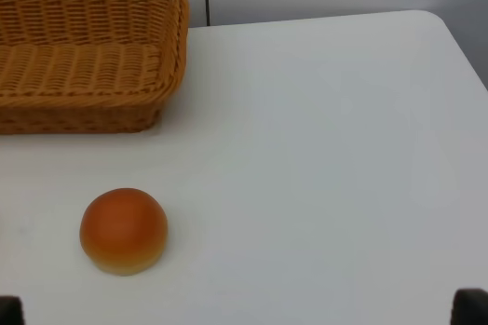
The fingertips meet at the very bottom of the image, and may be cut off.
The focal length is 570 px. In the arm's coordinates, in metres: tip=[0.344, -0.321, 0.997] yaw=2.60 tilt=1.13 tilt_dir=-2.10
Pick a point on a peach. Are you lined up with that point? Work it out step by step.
Peach: at (123, 230)
Going straight down, the gripper lands: below the picture
Error right in the picture ≈ -0.070 m
Error up in the picture ≈ 0.189 m
Picture right, in the arm's axes = (cos(yaw), sin(yaw)) = (cos(2.60), sin(2.60)) = (-0.857, 0.516)
Picture up, in the arm's axes = (-sin(yaw), cos(yaw)) = (-0.516, -0.857)
Move = error right × picture right + error up × picture up = -0.070 × (-0.857, 0.516) + 0.189 × (-0.516, -0.857) = (-0.038, -0.198) m
Target = tip + move = (0.344, -0.321) + (-0.038, -0.198) = (0.306, -0.519) m
Length of the move = √((-0.038)² + (-0.198)²) = 0.202 m
Lined up (within 0.02 m)? 0.202 ≥ 0.02, so no
